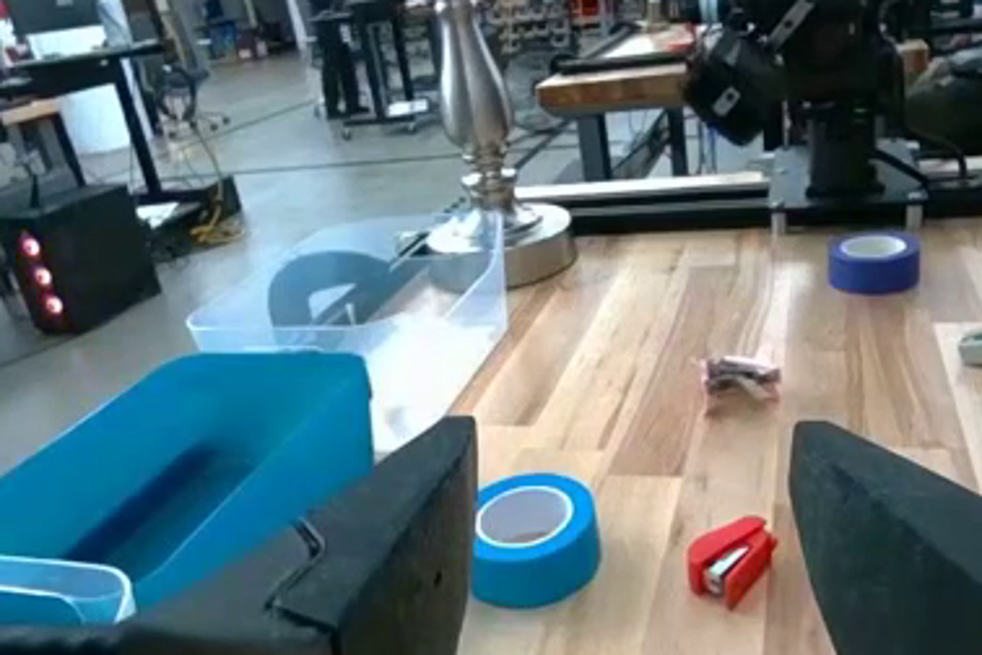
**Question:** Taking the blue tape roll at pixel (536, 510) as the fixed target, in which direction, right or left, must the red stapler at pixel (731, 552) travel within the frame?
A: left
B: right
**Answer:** A

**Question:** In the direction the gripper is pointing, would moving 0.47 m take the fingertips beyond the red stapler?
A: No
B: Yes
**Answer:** B

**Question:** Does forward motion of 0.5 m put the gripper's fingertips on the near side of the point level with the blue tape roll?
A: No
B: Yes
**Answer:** A

